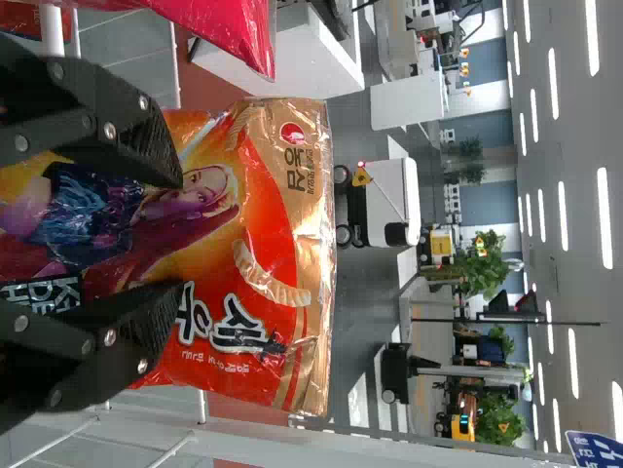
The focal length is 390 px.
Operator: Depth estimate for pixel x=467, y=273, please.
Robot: Approximately 265.1 in.
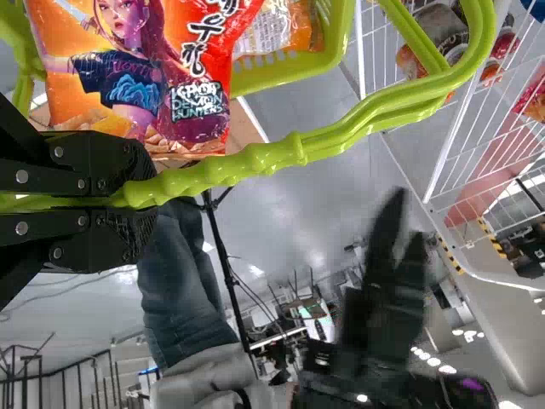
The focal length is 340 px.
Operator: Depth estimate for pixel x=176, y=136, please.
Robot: Approximately 9.9 in.
